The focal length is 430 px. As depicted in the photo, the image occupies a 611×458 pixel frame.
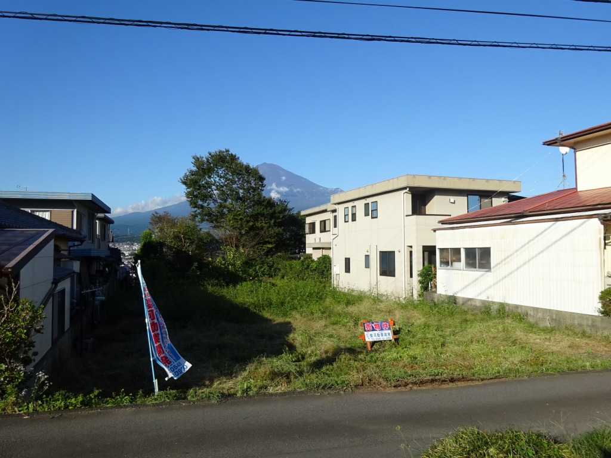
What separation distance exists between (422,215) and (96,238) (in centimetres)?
1661

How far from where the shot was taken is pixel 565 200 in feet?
39.5

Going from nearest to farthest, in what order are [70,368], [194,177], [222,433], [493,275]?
[222,433] < [70,368] < [493,275] < [194,177]

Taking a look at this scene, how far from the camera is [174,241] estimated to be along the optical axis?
2891 cm

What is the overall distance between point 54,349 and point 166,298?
30.8 feet

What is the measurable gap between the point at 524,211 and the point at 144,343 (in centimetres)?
1095

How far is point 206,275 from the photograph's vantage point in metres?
23.0

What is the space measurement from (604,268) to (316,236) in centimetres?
2044

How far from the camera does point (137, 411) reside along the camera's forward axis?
15.8 ft

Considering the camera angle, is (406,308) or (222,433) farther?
(406,308)

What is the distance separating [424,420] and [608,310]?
703cm

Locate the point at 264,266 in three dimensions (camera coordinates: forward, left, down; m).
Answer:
(27.64, 2.65, 2.42)

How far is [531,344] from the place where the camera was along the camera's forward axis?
29.8ft

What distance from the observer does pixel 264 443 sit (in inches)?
162

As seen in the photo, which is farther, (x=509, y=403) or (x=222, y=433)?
(x=509, y=403)

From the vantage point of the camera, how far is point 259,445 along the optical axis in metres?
4.08

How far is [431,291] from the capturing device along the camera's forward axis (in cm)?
1617

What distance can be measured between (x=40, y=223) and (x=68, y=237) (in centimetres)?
89

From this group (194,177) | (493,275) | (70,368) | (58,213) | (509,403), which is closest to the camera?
(509,403)

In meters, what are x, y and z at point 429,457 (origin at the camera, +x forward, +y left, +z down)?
(3.60, -1.04, 1.90)

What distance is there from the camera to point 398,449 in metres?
4.01

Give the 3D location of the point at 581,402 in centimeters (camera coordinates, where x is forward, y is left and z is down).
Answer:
(531, -339, 213)

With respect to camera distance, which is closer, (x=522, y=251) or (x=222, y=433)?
(x=222, y=433)
